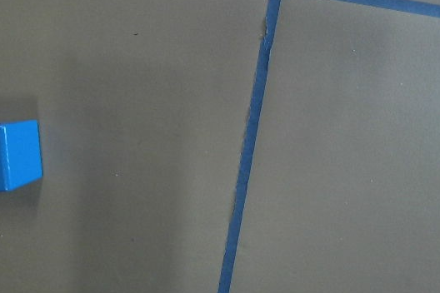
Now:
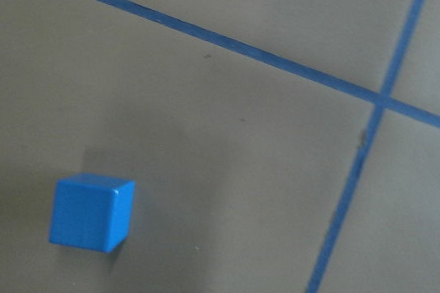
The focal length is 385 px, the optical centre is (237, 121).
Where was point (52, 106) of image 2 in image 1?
out of view
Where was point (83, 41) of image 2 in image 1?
out of view
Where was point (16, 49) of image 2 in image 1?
out of view
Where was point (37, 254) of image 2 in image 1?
out of view
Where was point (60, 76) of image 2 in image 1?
out of view
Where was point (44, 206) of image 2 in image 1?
out of view
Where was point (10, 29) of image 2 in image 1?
out of view
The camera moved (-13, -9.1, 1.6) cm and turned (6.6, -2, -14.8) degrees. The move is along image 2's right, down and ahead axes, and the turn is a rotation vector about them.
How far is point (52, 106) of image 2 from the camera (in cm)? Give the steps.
Same point in image 1: out of view, so can't triangulate
Depth ≈ 32.7 cm
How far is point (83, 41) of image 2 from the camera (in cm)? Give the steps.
Same point in image 1: out of view, so can't triangulate
Depth ≈ 32.8 cm
